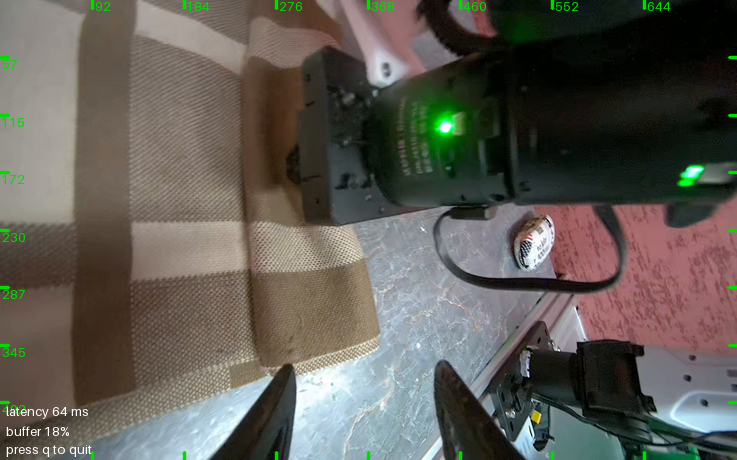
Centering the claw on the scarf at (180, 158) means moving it 12 centimeters to the left and 5 centimeters up.
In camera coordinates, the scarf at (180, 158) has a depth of 17 centimeters.
